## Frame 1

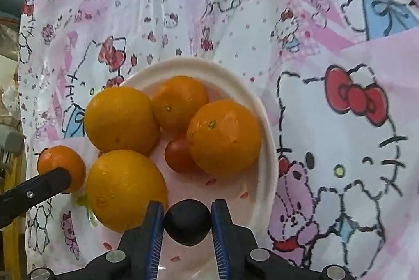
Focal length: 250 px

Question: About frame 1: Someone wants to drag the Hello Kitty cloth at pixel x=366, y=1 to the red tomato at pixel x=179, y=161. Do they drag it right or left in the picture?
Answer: Left.

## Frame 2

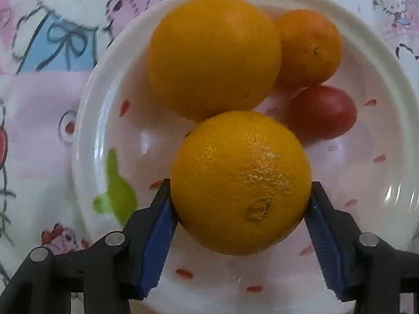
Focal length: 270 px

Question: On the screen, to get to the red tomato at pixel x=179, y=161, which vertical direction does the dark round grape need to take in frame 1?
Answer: Up.

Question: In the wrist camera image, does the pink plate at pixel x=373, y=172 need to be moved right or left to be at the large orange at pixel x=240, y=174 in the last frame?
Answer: Left.

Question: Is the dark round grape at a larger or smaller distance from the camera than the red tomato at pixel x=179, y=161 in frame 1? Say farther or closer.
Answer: Closer.

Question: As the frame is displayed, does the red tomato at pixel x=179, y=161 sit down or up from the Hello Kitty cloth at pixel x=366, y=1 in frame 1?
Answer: Down.

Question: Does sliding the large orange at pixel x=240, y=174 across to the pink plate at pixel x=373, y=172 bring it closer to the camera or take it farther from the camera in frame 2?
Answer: Farther.

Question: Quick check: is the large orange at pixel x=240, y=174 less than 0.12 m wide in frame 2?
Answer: Yes.

